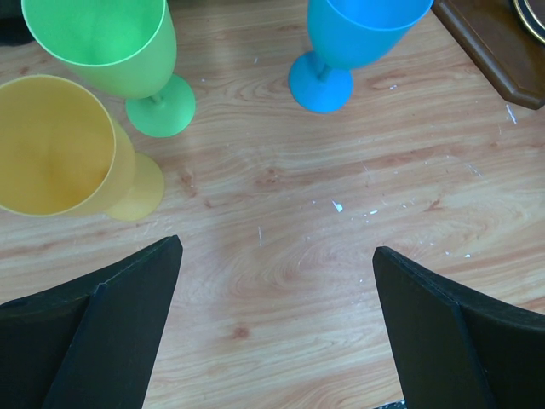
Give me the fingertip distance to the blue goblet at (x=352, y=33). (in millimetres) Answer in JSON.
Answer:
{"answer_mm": 168}
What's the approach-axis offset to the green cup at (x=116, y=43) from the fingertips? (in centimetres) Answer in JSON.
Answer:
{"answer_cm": 20.0}
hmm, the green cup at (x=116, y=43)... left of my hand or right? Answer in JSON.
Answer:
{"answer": "left"}
